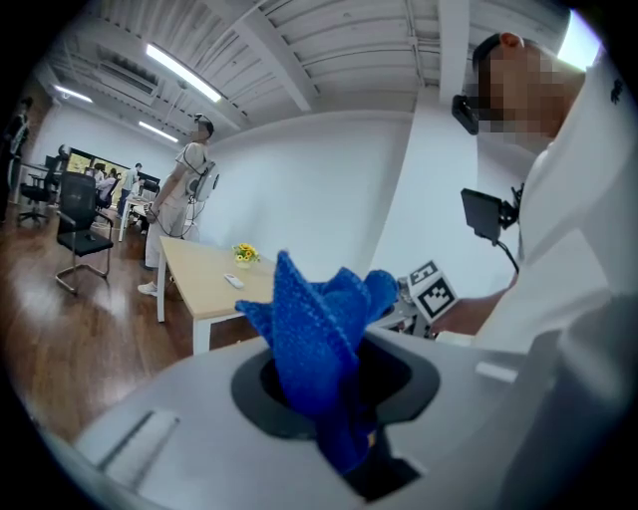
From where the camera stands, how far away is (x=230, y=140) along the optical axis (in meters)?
2.333

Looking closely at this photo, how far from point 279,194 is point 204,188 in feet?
2.597

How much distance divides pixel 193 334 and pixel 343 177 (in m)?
1.469

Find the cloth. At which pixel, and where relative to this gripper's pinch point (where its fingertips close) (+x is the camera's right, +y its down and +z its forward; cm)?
(317, 328), offset (-1.0, -2.1, -4.9)

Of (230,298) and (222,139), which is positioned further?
(222,139)

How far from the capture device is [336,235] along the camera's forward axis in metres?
1.274

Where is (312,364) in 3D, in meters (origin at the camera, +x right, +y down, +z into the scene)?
(-0.005, 0.054, 0.063)

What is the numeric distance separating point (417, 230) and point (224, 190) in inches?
105.95

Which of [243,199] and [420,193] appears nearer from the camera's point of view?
[420,193]

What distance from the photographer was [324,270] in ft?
4.244

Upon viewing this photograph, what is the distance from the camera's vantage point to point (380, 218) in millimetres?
1132

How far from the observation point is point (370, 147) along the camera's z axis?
1.197 m

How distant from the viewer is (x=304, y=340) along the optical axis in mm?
61

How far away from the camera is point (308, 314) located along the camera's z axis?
0.200 ft

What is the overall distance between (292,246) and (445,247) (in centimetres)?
123.1

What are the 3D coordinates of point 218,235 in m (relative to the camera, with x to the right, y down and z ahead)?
(-1.600, -0.257, 2.056)

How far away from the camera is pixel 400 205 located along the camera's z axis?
32.62 inches

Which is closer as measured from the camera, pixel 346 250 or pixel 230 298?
pixel 230 298
